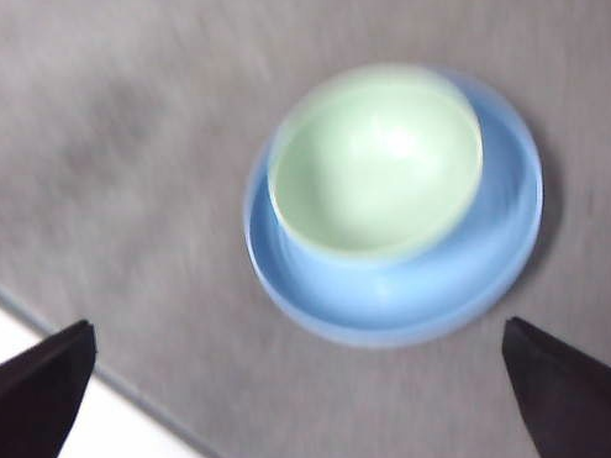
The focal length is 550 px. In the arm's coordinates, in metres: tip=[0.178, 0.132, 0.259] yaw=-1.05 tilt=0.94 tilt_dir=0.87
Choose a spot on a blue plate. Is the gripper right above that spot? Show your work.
Blue plate: at (416, 300)
Going straight down, the gripper lands at: (476, 438)
Offset right in the picture ~ -0.024 m
Offset up in the picture ~ 0.081 m
Picture right, in the arm's axes = (cos(yaw), sin(yaw)) = (cos(-1.05), sin(-1.05)) = (0.498, -0.867)
Picture up, in the arm's axes = (-sin(yaw), cos(yaw)) = (0.867, 0.498)
Move = offset right * picture right + offset up * picture up = -0.024 * (0.498, -0.867) + 0.081 * (0.867, 0.498) = (0.058, 0.061) m
Goal = tip + move = (0.178, 0.132) + (0.058, 0.061) = (0.236, 0.193) m
Length of the move = sqrt(0.058**2 + 0.061**2) = 0.084 m
Lined up (within 0.02 m)? 0.084 >= 0.02, so no
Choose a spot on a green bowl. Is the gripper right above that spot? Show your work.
Green bowl: at (378, 158)
Going straight down, the gripper lands at: (476, 438)
Offset right in the picture ~ -0.039 m
Offset up in the picture ~ 0.184 m
Picture right, in the arm's axes = (cos(yaw), sin(yaw)) = (cos(-1.05), sin(-1.05)) = (0.498, -0.867)
Picture up, in the arm's axes = (-sin(yaw), cos(yaw)) = (0.867, 0.498)
Move = offset right * picture right + offset up * picture up = -0.039 * (0.498, -0.867) + 0.184 * (0.867, 0.498) = (0.140, 0.125) m
Goal = tip + move = (0.178, 0.132) + (0.140, 0.125) = (0.318, 0.257) m
Length of the move = sqrt(0.140**2 + 0.125**2) = 0.188 m
Lined up (within 0.02 m)? 0.188 >= 0.02, so no
